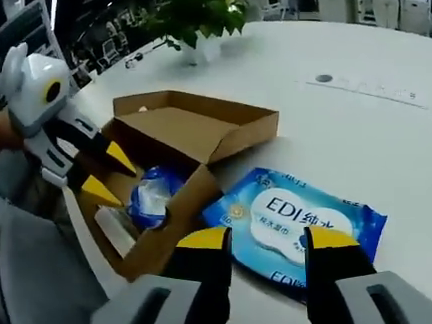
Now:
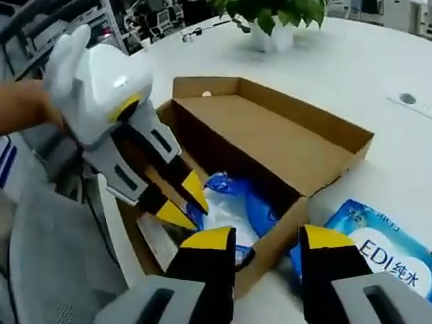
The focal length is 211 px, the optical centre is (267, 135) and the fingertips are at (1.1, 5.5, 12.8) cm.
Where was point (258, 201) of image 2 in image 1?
[179, 180]
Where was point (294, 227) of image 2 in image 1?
[200, 192]
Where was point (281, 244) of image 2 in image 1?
[193, 206]
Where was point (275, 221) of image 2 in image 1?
[182, 187]
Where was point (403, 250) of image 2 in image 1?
[313, 202]
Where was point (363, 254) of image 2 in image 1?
[271, 209]
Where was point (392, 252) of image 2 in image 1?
[301, 205]
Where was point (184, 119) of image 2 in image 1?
[124, 131]
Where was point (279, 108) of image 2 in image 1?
[198, 108]
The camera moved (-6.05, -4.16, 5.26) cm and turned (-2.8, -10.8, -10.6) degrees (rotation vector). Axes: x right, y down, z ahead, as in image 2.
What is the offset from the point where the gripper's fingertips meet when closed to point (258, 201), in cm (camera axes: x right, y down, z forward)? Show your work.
In image 1: (179, 180)
Lens distortion: small
Corrected for the turn = (179, 180) rotated by (2.8, 10.8, 10.6) degrees = (218, 155)
Shift in y = 155 − 201 = -46 px
Pixels from centre = 155 − 135 = 20 px
Depth = (focal length × move down − pixels from centre × move ahead) ÷ shift = (211 × (-4.16) − 20 × 5.26) ÷ (-46) = (-877.76 − 105.2) ÷ (-46) = -982.96 ÷ (-46) = 21.4 cm
Right of the camera ≈ -0.9 cm
Down from the camera ≈ 6.9 cm
Offset = (right, down, depth) − fingertips = (-0.9, 6.9, 21.4) − (1.1, 5.5, 12.8) = (-2.0, 1.4, 8.6) cm
Is that point where the fingertips would close? no
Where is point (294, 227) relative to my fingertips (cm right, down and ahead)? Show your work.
In image 1: (200, 192)
Lens distortion: too large to triangulate
Depth ≈ 17.7 cm
Right of the camera ≈ 2.5 cm
Down from the camera ≈ 8.4 cm
Offset = (right, down, depth) − fingertips = (2.5, 8.4, 17.7) − (1.1, 5.5, 12.8) = (1.4, 2.9, 4.9) cm
Is that point where the fingertips would close? no
